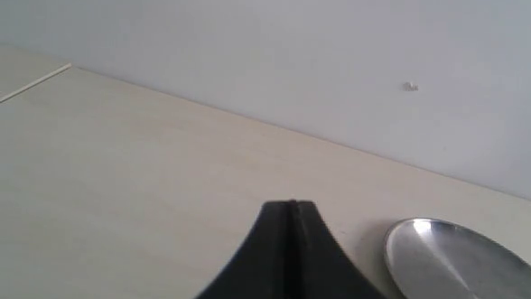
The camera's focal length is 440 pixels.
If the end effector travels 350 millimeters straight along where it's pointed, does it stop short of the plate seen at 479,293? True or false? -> false
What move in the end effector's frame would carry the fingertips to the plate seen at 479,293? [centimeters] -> The gripper should go 19.6 centimeters right, 26.3 centimeters down and 26.8 centimeters forward.
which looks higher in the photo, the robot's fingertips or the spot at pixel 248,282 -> The robot's fingertips are higher in the photo.
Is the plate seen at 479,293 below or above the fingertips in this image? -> The plate seen at 479,293 appears below the fingertips in the image.
